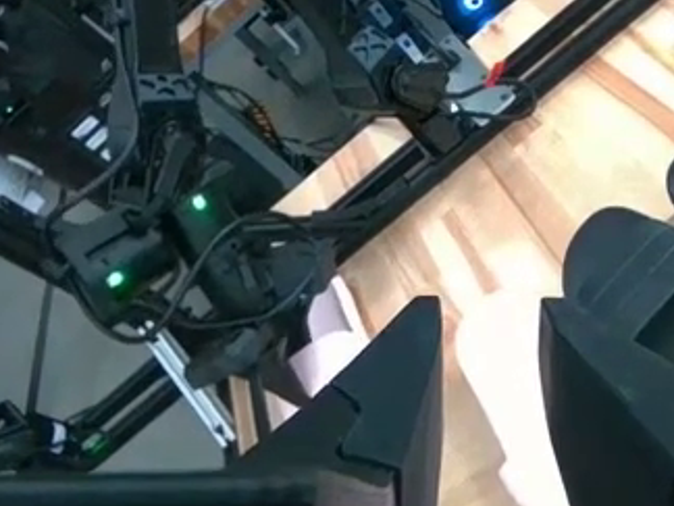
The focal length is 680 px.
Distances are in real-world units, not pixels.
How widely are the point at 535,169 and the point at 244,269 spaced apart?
0.303 meters

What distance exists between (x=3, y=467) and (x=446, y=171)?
0.597 m

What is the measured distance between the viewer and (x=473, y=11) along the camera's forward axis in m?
2.017

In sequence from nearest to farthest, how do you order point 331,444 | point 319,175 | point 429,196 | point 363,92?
point 331,444
point 363,92
point 429,196
point 319,175

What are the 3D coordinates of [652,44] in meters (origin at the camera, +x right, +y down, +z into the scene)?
(0.314, -0.208, 0.627)

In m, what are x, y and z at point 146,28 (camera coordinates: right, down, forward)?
(-0.137, -0.165, 0.509)

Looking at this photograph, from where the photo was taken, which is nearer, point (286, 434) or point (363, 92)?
point (286, 434)

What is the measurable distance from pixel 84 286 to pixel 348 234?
1.036 ft

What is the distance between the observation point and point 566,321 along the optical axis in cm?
9.1

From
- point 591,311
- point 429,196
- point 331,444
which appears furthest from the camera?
point 429,196

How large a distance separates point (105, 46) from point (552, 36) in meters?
1.453

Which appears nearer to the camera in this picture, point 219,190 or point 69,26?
point 219,190

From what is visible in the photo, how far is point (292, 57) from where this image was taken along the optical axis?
2.934 metres

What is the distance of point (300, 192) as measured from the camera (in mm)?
898

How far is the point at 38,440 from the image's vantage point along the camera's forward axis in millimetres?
851

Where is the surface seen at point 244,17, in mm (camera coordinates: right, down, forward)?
(-212, -550, 1594)

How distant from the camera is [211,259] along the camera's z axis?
20.65 inches

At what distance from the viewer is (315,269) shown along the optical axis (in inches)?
21.52

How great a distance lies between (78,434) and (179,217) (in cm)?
48.4

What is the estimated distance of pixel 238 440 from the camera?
2.402 feet

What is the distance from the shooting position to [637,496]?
0.218ft

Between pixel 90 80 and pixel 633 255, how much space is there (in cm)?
170.3

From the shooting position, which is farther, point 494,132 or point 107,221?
point 494,132
